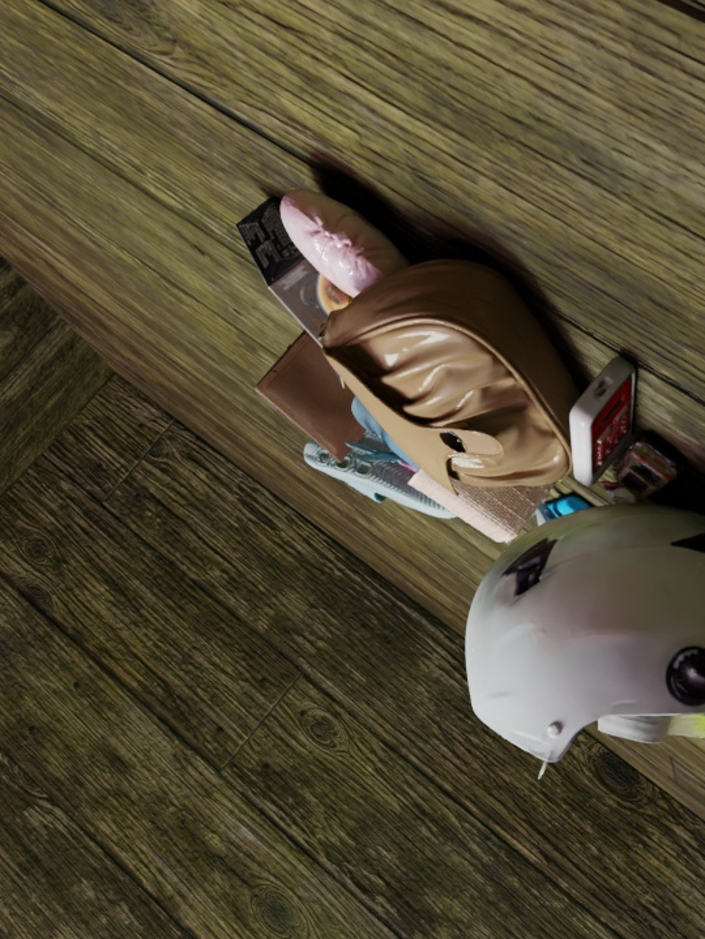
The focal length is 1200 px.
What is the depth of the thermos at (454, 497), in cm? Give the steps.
Edge pixels: (351, 403), (551, 495)
Physical size across the line of sight ≈ 22.7 cm
Size in the image = √((551 - 351)² + (495 - 403)²) = 220 px
Depth = focal length · physical size / size in the image = 1200 · 22.7 / 220 = 123.8 cm
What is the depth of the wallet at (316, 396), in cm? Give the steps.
Edge pixels: (277, 359), (362, 438)
Physical size across the line of sight ≈ 12.5 cm
Size in the image = √((362 - 277)² + (438 - 359)²) = 116 px
Depth = focal length · physical size / size in the image = 1200 · 12.5 / 116 = 129.3 cm
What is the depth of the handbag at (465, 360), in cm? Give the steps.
Edge pixels: (386, 276), (549, 485)
Physical size across the line of sight ≈ 19.0 cm
Size in the image = √((549 - 386)² + (485 - 276)²) = 265 px
Depth = focal length · physical size / size in the image = 1200 · 19.0 / 265 = 86.0 cm
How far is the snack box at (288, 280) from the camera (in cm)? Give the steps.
Edge pixels: (252, 209), (321, 341)
Physical size across the line of sight ≈ 12.6 cm
Size in the image = √((321 - 252)² + (341 - 209)²) = 149 px
Depth = focal length · physical size / size in the image = 1200 · 12.6 / 149 = 101.5 cm
